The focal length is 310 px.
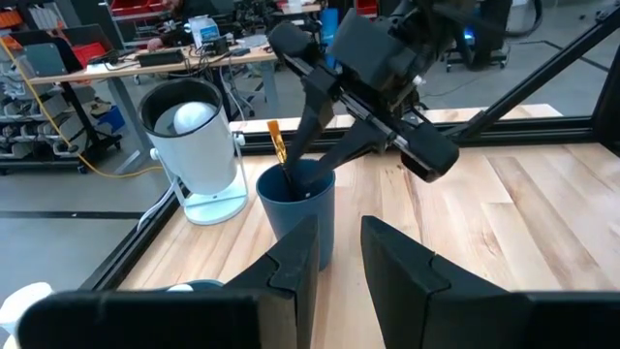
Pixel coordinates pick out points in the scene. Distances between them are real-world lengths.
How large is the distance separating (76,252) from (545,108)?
7.126 ft

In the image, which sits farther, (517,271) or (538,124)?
(538,124)

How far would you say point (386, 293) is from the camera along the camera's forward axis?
80mm

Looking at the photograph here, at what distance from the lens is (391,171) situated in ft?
1.778

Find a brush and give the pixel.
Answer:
(278, 143)

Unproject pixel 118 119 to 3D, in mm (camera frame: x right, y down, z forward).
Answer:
(-1847, -548, 2962)

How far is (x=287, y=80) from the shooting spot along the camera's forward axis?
362.5 cm

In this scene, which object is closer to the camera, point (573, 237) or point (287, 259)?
point (287, 259)

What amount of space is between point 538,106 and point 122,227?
2.070 m

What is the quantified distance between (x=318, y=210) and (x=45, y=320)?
0.934ft

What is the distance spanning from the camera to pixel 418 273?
6.5 centimetres

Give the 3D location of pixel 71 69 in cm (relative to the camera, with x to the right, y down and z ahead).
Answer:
(-157.9, -70.6, 202.8)

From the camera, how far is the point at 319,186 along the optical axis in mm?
361

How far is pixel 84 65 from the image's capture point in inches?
81.54

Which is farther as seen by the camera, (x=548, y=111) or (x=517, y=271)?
(x=548, y=111)

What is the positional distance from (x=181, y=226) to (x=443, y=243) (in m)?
0.381

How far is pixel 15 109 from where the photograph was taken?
225.8 cm

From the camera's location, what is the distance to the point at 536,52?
12.012 feet
